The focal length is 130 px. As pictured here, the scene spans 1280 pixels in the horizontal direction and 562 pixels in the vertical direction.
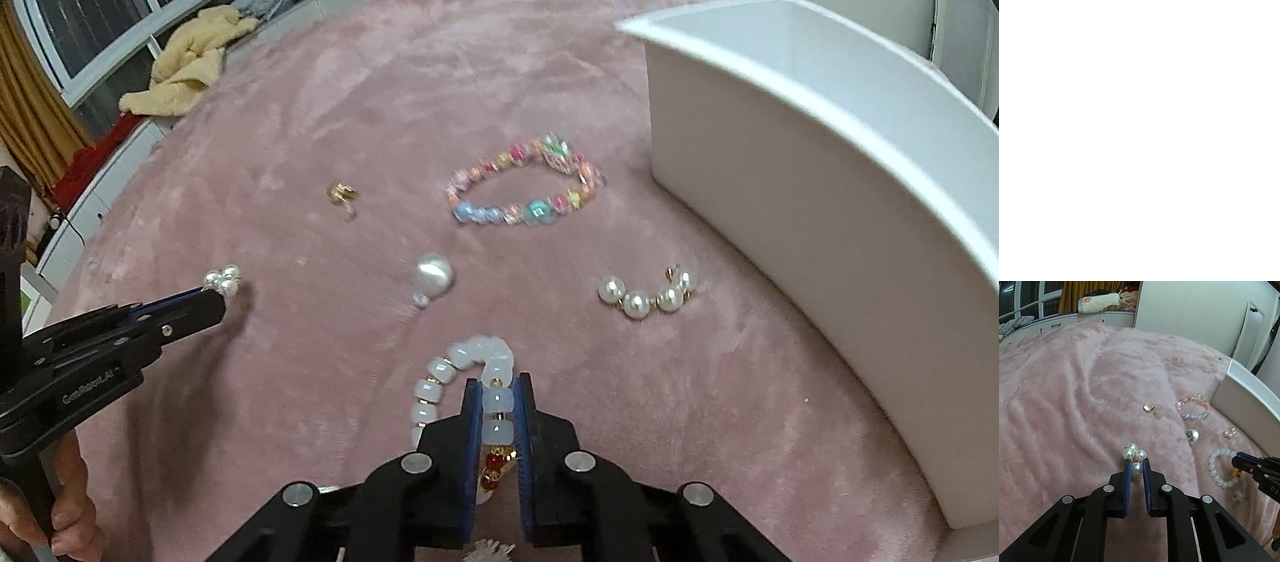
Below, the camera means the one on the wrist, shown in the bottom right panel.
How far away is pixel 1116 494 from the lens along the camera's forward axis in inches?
2.66

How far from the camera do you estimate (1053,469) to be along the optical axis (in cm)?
11.6

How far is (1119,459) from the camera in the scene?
141 mm

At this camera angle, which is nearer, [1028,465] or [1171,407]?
[1028,465]

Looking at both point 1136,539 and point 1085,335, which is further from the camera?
point 1085,335

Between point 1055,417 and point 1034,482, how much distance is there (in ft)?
0.285

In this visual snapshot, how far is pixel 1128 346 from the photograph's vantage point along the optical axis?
0.348 m

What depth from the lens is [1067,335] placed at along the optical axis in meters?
0.280

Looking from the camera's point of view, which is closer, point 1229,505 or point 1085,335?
point 1229,505

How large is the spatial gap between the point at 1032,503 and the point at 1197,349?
28.11 inches

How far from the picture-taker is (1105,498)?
2.46 inches

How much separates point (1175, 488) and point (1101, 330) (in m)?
0.572

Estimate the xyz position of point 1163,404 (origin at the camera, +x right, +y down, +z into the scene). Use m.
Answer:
(0.042, -0.030, 0.225)

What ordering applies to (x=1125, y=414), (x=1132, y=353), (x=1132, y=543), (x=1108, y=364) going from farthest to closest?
(x=1132, y=353), (x=1108, y=364), (x=1125, y=414), (x=1132, y=543)

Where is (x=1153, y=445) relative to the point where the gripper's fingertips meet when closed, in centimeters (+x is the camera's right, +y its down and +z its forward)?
(2.3, -1.3, 3.6)

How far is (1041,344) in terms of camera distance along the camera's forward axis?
0.290 m

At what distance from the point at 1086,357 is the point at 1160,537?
34.3 centimetres

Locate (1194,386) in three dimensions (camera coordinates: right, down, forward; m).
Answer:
(0.137, -0.089, 0.303)

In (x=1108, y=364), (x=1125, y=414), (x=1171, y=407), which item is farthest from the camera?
(x=1108, y=364)

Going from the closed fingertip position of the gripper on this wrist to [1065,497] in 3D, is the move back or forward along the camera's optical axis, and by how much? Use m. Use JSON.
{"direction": "back", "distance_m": 0.071}

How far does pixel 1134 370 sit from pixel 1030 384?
0.201 m

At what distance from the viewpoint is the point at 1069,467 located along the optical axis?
12.4 centimetres

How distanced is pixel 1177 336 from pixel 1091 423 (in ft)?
2.378

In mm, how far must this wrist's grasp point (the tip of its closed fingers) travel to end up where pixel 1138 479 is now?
20

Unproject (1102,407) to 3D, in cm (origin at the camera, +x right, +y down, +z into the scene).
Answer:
(-5.2, -2.0, 18.0)

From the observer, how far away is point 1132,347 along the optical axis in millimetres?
352

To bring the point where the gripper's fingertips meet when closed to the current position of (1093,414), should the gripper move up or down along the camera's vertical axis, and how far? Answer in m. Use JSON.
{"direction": "up", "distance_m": 0.052}
